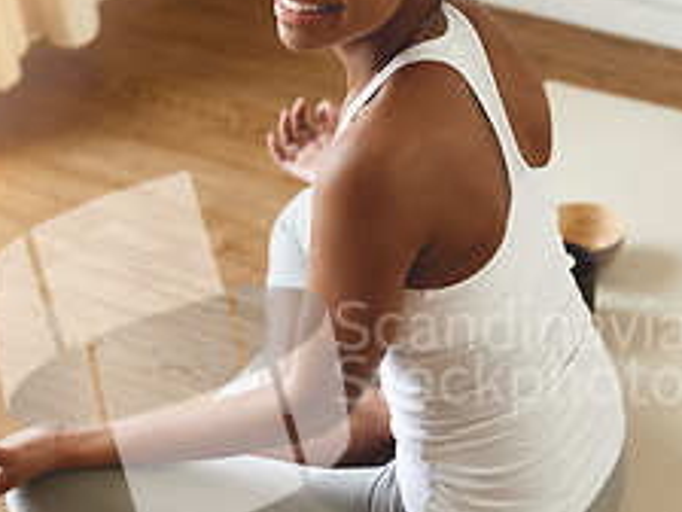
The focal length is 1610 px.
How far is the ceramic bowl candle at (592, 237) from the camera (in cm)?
238.7
